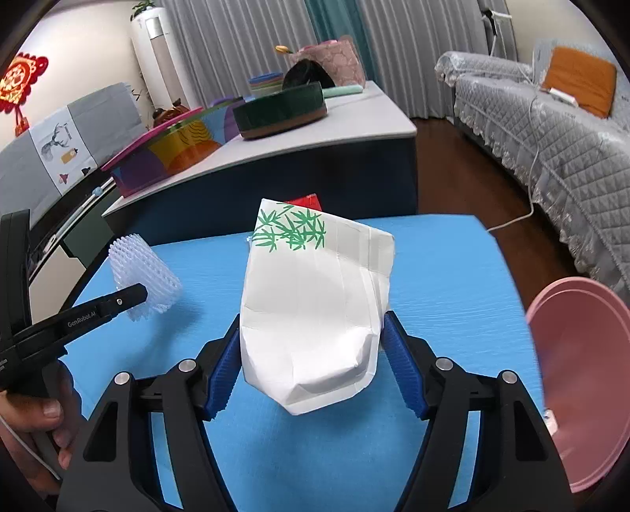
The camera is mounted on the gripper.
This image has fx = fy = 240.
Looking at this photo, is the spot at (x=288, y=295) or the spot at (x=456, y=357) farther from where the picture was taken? the spot at (x=456, y=357)
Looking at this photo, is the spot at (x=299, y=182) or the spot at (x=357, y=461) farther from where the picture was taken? the spot at (x=299, y=182)
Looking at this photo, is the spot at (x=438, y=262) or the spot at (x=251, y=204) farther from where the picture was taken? the spot at (x=251, y=204)
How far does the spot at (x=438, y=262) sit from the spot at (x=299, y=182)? 169 mm
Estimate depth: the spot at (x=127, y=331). 240 mm
